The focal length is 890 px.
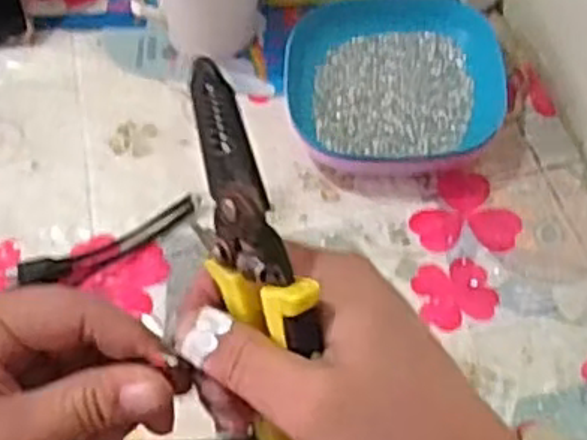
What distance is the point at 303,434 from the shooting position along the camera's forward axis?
27.1 centimetres

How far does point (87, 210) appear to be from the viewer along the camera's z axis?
1.825 ft

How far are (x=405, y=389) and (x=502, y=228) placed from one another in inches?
11.58

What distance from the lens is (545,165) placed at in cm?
57.1

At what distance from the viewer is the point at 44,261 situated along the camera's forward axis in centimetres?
53.7

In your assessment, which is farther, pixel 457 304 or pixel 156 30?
pixel 156 30

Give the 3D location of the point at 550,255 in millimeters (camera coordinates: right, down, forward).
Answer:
(153, 20, 536)

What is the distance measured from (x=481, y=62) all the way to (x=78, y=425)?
1.232ft

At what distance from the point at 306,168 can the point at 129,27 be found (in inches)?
7.27

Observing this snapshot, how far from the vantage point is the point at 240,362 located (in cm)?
28.8

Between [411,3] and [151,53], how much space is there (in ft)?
0.61

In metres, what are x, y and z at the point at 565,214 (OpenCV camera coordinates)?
(0.167, -0.004, 0.551)

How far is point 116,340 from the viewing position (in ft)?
1.02

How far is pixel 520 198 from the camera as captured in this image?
21.92 inches

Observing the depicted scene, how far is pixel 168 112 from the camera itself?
598 mm

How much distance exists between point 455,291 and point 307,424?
0.27 metres

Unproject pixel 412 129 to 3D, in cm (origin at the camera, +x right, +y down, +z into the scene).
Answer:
(7.6, -5.9, 56.7)

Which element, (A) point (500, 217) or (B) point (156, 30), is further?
(B) point (156, 30)

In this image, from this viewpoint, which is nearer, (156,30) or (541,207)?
(541,207)

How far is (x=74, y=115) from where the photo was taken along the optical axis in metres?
0.60

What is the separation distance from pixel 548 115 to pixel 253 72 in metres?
0.20
